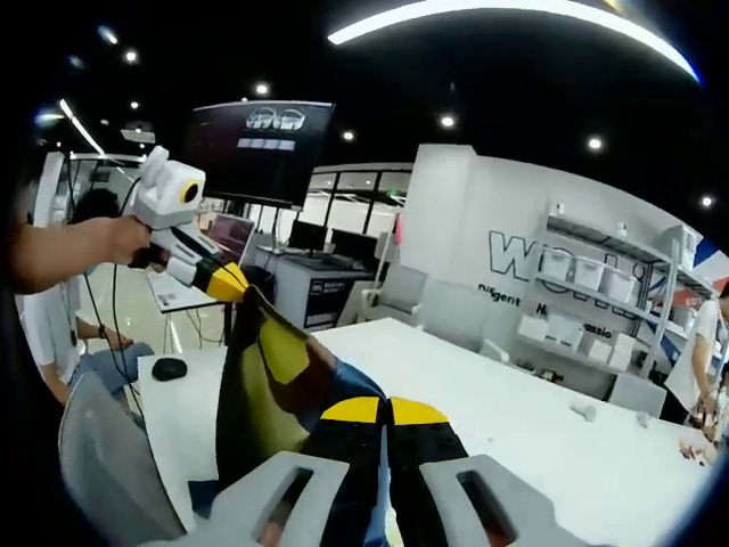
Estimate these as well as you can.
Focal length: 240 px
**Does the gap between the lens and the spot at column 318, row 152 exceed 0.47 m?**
Yes

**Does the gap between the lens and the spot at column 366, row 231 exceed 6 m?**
No

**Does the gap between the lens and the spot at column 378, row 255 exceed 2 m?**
Yes

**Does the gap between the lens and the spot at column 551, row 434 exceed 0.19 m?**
Yes

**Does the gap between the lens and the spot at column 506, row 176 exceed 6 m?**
No

